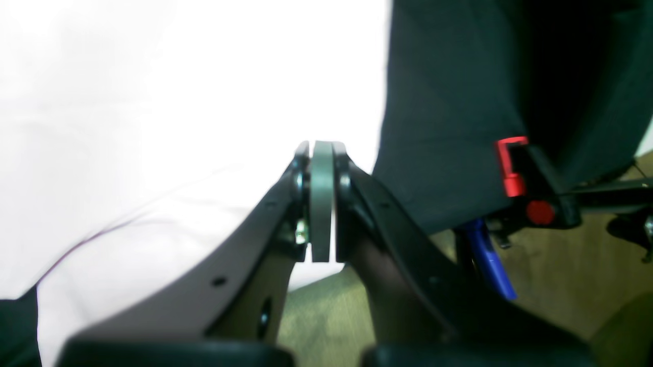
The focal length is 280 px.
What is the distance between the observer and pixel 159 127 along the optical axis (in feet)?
0.674

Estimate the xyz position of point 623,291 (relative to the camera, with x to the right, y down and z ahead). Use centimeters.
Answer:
(136.0, 49.6, 125.7)

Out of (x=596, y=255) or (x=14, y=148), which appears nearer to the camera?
(x=14, y=148)

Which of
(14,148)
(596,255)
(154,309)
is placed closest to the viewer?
(154,309)

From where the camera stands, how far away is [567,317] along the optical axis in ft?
3.845

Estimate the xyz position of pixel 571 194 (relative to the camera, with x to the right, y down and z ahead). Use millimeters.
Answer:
(211, 10, 240)

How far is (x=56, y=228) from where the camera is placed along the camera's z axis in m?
0.182

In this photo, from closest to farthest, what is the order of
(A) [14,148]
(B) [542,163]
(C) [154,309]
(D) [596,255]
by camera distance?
(C) [154,309], (A) [14,148], (B) [542,163], (D) [596,255]

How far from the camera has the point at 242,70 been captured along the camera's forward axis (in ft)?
0.744

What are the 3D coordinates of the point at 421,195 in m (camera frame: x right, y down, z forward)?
(0.085, 0.011, 0.252)

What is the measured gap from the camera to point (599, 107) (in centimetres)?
26.1

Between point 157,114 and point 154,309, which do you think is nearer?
point 154,309

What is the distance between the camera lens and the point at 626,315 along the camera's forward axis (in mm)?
1255

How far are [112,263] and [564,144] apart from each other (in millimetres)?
403

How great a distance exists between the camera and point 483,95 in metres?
0.272

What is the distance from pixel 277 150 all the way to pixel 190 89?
8.0cm

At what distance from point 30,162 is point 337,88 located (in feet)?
0.742

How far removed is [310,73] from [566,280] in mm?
1490

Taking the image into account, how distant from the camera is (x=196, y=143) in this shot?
0.212 metres

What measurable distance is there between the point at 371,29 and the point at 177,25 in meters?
0.161

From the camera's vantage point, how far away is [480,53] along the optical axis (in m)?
0.275

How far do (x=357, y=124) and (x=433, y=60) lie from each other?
99 mm

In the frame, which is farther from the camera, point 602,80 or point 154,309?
point 602,80
